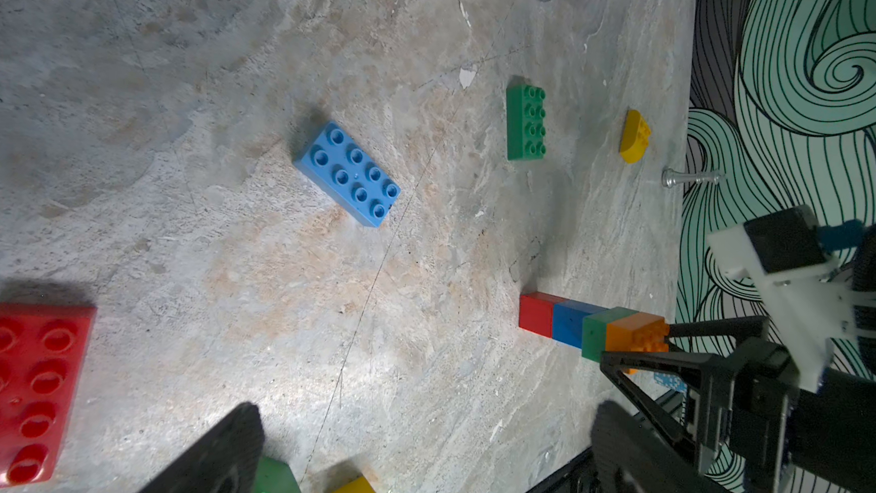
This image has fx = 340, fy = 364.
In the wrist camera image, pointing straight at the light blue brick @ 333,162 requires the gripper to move up.
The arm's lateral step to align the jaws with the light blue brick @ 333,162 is 5.7 cm left.
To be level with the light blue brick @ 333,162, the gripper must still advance 13.8 cm.
